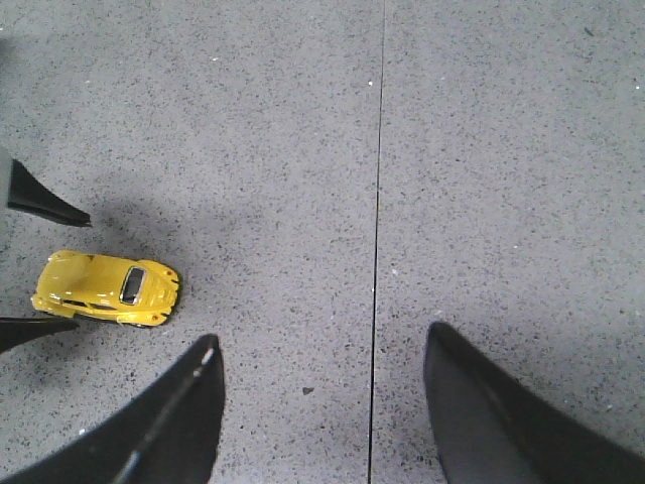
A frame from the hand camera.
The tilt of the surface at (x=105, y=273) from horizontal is 7°.
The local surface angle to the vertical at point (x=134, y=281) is 64°.
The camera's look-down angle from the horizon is 65°.
